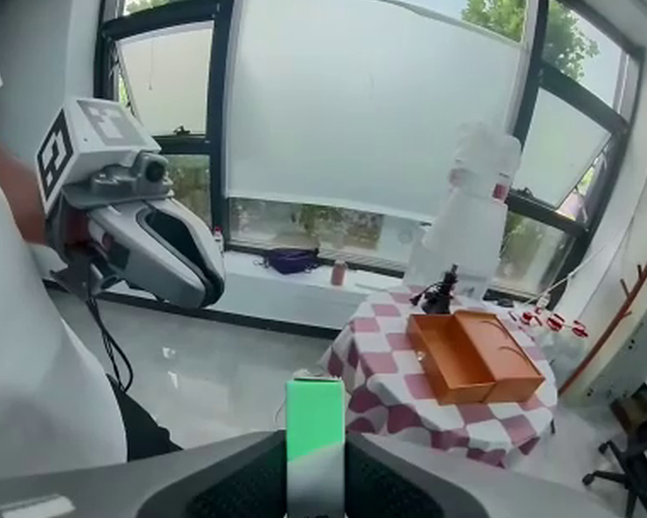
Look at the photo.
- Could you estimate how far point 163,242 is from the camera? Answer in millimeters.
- About 166mm
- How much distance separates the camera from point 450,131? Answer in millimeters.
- About 1383mm
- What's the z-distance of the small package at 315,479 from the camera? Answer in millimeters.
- About 77mm
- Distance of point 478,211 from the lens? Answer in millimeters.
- About 570mm
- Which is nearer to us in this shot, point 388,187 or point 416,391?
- Point 416,391
